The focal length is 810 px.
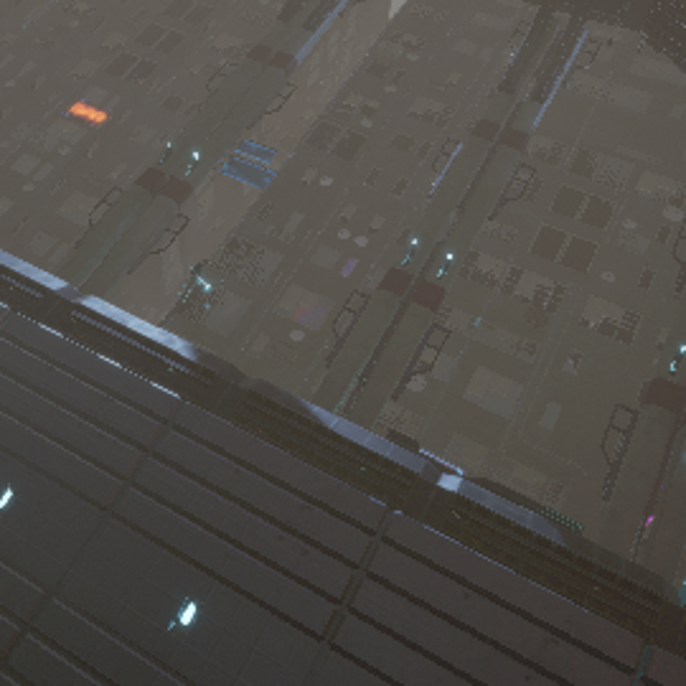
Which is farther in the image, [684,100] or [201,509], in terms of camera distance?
[684,100]

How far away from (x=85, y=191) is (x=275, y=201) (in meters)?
10.2

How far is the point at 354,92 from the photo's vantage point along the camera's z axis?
1714 inches

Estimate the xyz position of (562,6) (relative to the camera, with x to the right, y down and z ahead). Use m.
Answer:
(9.31, -14.88, 37.42)

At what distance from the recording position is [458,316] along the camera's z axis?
39.1 m

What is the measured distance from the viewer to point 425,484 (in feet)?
70.8

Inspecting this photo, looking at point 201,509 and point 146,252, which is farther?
point 146,252

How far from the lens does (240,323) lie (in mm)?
34625

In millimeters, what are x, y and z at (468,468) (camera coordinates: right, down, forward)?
(4795, 5049, 34957)

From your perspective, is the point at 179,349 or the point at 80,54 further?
the point at 80,54

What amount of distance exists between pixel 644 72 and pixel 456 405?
25.1 meters

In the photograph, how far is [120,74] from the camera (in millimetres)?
43334

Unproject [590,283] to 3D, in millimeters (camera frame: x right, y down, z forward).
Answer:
(10846, -2829, 39629)

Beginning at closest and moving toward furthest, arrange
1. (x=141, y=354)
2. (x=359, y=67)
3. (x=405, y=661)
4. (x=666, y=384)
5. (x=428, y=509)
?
(x=405, y=661) < (x=428, y=509) < (x=141, y=354) < (x=666, y=384) < (x=359, y=67)

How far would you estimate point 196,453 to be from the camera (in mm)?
20710

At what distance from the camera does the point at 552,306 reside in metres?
38.9

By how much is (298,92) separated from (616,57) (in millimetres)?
20471

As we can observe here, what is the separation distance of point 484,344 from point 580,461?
6162 millimetres

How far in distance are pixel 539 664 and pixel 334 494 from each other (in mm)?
5660

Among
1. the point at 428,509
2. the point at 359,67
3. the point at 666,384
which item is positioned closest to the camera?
the point at 428,509

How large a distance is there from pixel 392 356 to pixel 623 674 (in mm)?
11940

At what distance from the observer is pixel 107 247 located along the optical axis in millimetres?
30023

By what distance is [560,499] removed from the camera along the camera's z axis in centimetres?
3463
